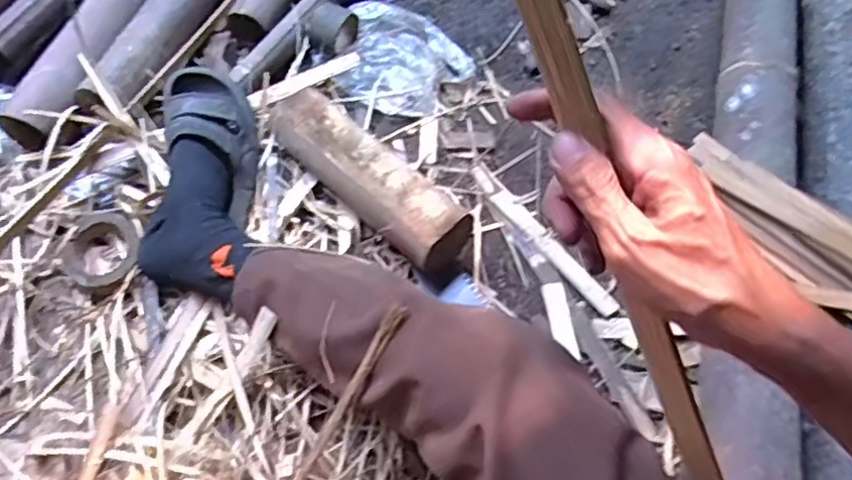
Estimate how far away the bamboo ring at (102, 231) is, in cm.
72.9
